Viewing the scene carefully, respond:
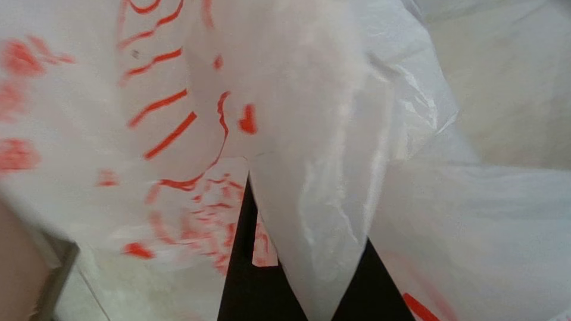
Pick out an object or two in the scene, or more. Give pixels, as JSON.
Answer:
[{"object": "new bag", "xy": [157, 95]}]

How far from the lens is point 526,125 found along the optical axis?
51.3 cm

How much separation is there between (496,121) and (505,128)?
1.8cm

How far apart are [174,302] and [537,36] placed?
0.554 metres

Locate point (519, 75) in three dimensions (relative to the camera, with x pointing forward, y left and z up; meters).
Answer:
(0.477, -0.271, 0.098)

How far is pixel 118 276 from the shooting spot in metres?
0.491

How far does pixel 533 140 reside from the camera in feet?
1.722

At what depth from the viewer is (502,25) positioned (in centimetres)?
44.4

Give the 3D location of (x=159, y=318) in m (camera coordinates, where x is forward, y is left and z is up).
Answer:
(0.536, 0.181, -0.225)

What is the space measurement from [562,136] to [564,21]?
0.150 metres

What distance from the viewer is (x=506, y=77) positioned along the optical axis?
475 millimetres

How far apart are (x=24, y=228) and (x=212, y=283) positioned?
243 millimetres

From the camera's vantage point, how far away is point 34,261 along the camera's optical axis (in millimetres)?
407

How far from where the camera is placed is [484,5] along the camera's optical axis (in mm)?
429

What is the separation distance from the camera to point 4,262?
36.7 centimetres
